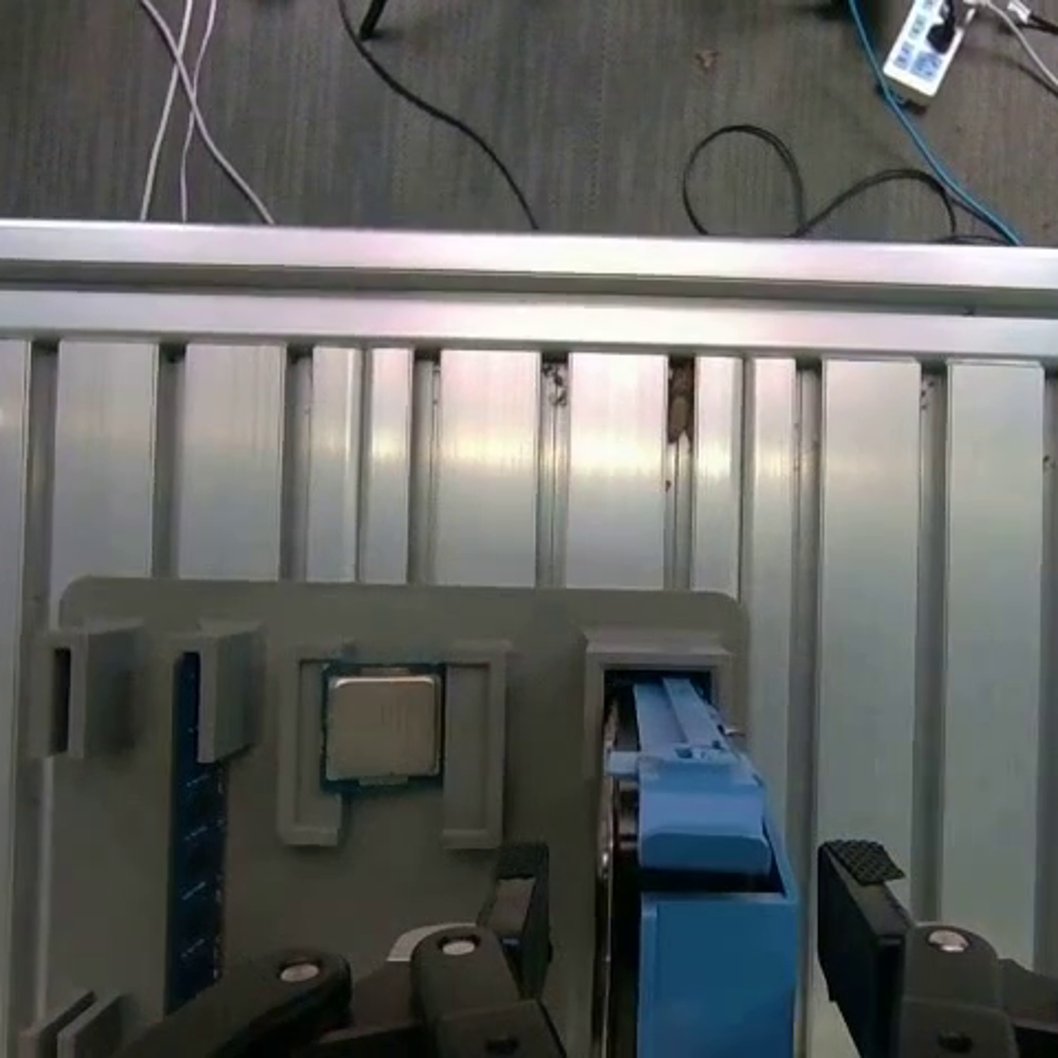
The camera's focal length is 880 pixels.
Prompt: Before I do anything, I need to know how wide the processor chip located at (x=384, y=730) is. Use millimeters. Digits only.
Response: 32

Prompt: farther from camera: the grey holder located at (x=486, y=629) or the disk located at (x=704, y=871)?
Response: grey holder

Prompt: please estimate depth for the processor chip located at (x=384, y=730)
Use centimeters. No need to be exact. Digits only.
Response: 25

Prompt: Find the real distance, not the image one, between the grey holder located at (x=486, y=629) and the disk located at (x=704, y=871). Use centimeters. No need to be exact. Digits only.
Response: 16

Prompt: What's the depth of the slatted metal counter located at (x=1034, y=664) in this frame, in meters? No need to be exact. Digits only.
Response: 0.28

